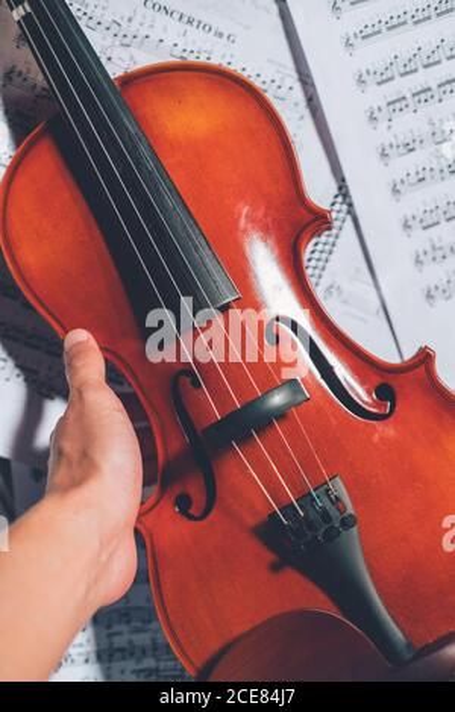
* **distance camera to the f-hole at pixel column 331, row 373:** 58.2 centimetres
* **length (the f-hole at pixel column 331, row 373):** 8.0 centimetres
